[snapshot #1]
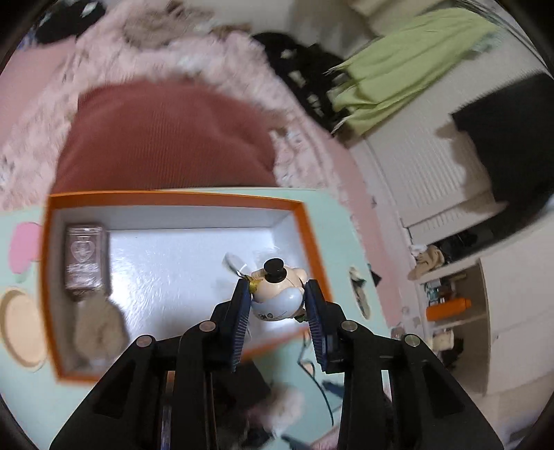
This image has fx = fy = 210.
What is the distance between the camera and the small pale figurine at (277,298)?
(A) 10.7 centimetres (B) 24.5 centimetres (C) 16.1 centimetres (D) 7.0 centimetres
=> A
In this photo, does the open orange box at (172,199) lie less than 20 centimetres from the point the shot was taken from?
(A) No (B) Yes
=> B
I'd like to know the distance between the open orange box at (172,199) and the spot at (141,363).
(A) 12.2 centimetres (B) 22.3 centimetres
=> A
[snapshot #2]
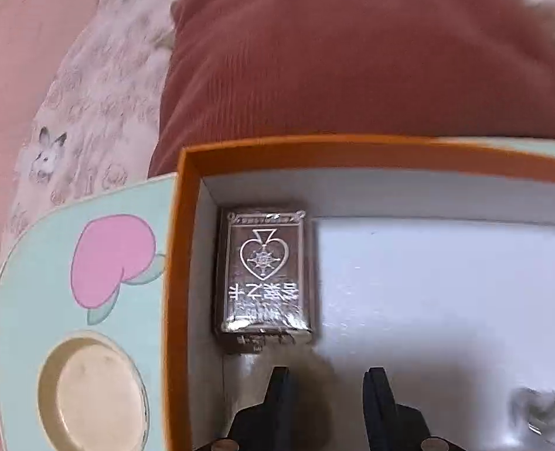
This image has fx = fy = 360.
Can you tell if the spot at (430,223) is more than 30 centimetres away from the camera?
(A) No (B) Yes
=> A
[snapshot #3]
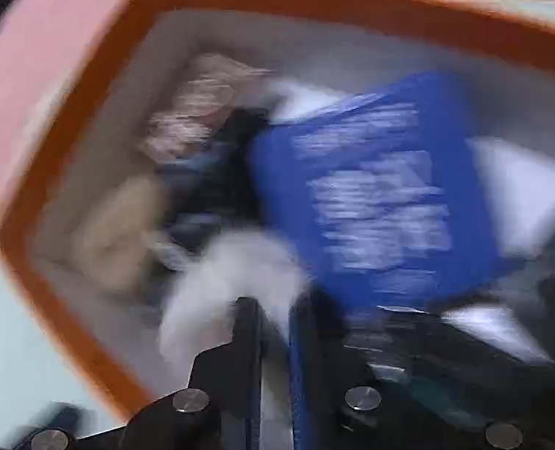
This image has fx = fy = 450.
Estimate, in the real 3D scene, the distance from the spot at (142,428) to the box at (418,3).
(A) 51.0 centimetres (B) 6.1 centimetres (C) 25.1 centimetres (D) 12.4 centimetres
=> D
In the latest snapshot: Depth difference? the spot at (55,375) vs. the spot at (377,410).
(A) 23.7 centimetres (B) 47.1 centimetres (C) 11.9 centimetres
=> C
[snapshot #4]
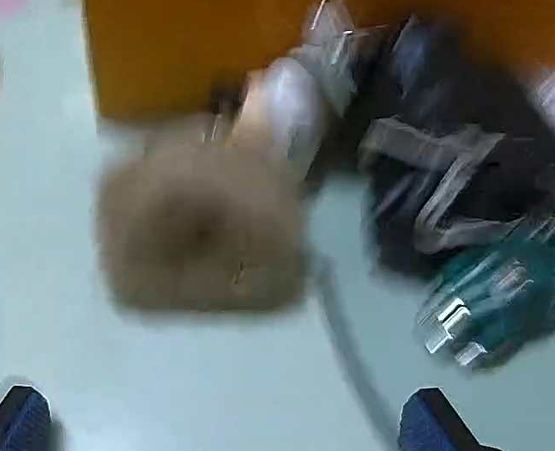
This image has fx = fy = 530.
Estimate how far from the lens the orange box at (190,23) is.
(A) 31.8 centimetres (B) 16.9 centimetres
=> B
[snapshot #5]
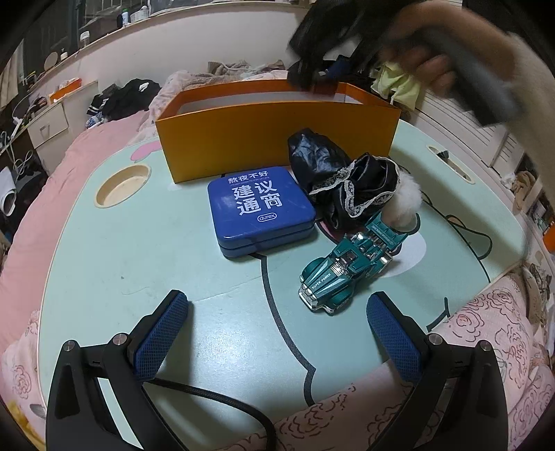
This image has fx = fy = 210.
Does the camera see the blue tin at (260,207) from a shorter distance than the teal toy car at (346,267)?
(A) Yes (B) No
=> B
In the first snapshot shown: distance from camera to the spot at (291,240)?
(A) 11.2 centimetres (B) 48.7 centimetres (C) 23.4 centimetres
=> C
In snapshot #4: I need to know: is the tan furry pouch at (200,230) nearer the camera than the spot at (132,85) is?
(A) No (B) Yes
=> B
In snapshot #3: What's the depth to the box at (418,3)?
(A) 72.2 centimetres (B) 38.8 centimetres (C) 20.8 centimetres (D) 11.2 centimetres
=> D
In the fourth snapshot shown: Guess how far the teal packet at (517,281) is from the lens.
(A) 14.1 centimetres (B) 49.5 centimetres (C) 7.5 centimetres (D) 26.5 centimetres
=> A
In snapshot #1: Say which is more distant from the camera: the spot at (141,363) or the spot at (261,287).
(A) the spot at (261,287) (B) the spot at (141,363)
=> A
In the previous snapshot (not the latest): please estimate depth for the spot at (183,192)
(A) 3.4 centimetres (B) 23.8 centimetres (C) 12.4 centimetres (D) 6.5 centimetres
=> C
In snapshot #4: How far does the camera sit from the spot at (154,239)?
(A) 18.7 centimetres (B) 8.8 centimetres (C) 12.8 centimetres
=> C
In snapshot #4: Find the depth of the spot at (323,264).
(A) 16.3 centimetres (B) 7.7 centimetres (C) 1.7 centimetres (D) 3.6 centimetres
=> A
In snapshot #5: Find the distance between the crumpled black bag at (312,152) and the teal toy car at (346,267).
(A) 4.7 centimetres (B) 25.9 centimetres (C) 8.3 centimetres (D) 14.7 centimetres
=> C
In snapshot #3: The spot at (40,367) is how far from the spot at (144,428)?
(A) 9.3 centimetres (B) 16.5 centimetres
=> B
